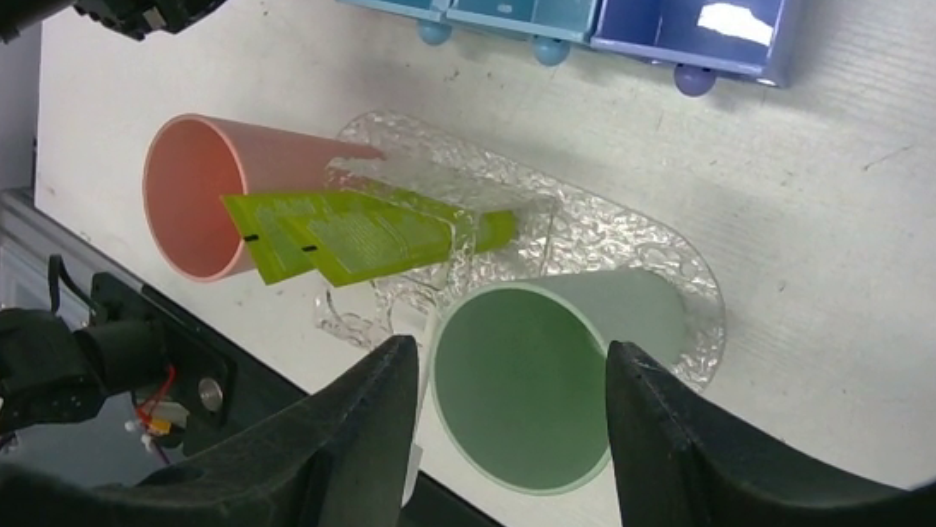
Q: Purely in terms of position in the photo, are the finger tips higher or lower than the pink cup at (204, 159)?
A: lower
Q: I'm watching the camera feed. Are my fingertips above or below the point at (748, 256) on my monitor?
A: below
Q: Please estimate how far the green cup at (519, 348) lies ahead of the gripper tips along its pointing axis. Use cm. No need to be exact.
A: 10 centimetres
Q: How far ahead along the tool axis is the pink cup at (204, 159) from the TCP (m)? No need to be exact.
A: 0.22 metres
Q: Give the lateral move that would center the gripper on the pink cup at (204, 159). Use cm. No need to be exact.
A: 18 centimetres left
